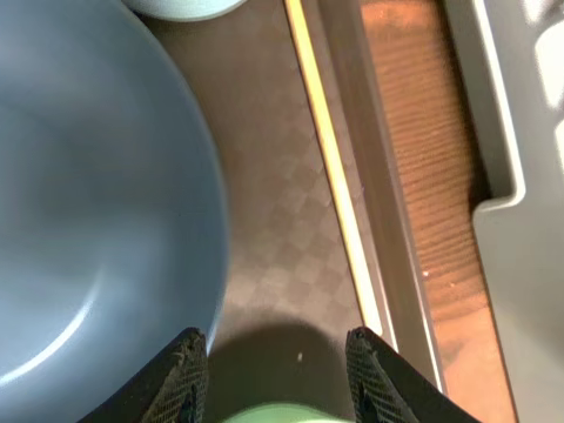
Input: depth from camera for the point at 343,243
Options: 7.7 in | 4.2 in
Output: 7.7 in
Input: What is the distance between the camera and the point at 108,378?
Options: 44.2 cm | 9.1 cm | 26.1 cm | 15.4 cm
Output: 15.4 cm
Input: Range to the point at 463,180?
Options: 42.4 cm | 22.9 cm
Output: 22.9 cm
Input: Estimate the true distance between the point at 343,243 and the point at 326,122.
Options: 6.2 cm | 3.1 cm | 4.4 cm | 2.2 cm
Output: 6.2 cm
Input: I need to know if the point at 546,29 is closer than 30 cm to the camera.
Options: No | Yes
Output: Yes
